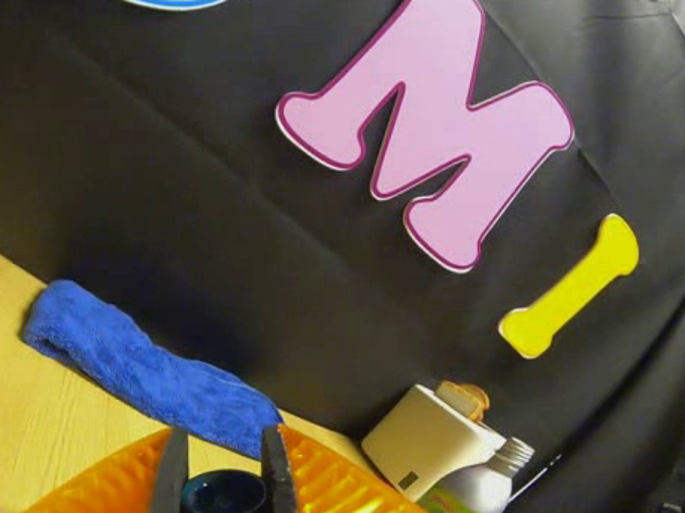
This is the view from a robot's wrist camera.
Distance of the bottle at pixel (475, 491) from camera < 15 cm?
No.
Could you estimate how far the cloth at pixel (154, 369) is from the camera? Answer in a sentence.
It's roughly 48.5 cm from the lens.
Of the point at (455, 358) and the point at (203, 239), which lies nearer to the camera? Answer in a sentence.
The point at (203, 239) is nearer.
